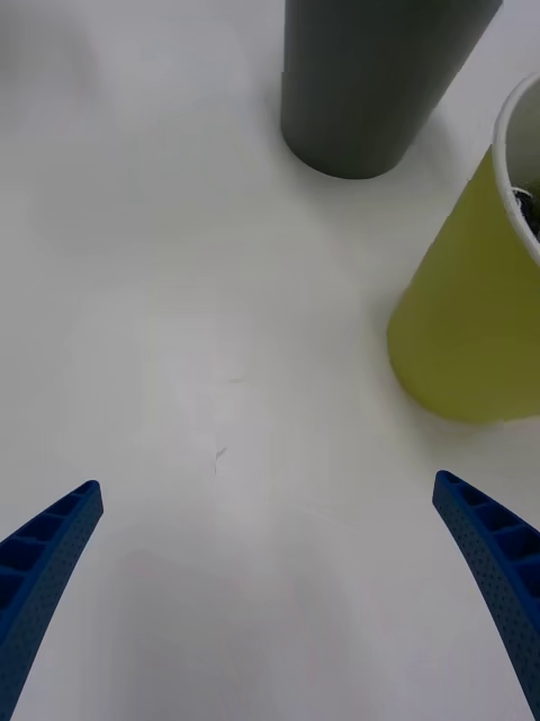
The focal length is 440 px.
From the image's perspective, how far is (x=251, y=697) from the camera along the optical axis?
31.7cm

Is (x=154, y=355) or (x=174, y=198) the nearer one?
(x=154, y=355)

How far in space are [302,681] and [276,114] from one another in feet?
1.854

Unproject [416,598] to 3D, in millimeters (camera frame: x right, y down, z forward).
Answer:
(124, 193, 360)

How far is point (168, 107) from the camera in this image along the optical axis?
0.497 m

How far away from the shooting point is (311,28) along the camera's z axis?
36.6cm

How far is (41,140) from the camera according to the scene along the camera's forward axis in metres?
0.452

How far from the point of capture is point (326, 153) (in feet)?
1.550

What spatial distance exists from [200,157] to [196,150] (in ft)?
0.034

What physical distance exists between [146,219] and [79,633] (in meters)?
0.362

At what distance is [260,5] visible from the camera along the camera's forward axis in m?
0.578

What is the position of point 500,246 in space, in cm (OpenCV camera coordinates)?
(12.4, -6.2, 23.1)

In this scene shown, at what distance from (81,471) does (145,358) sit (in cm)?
10.7

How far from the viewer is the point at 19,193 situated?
16.77 inches

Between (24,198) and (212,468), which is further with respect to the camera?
(24,198)

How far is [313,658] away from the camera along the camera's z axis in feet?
1.094

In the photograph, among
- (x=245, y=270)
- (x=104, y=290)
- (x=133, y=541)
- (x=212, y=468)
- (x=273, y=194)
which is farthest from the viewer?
(x=273, y=194)
